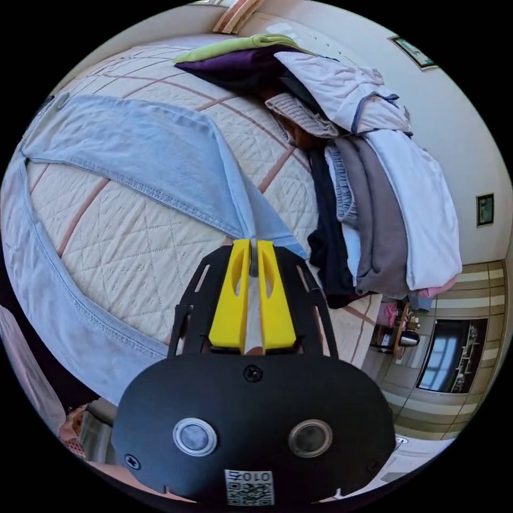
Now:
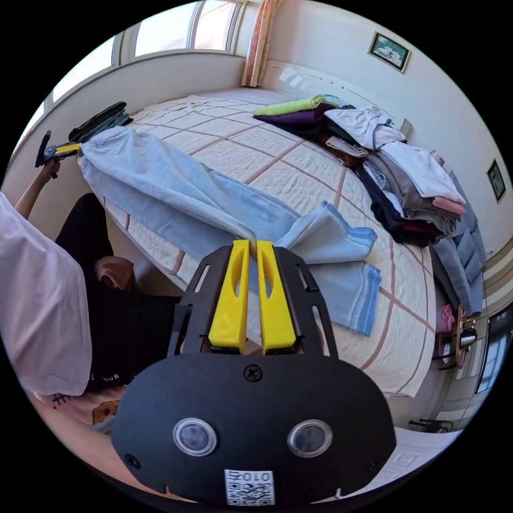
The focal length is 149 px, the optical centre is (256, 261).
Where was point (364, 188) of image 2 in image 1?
[313, 194]
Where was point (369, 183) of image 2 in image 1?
[324, 188]
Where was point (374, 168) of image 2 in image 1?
[342, 166]
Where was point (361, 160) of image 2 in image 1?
[323, 143]
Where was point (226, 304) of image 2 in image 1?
moved
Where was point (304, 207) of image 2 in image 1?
[138, 292]
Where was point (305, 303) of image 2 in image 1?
on the gripper
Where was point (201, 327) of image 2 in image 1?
on the gripper
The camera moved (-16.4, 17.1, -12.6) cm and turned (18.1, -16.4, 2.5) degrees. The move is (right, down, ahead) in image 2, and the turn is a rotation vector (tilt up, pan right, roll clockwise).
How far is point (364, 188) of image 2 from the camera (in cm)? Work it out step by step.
Match in image 1: (313, 194)
Lens distortion: too large to triangulate
Depth ≈ 34.9 cm
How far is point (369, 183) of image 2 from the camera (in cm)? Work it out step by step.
Match in image 1: (324, 188)
Lens distortion: too large to triangulate
Depth ≈ 32.8 cm
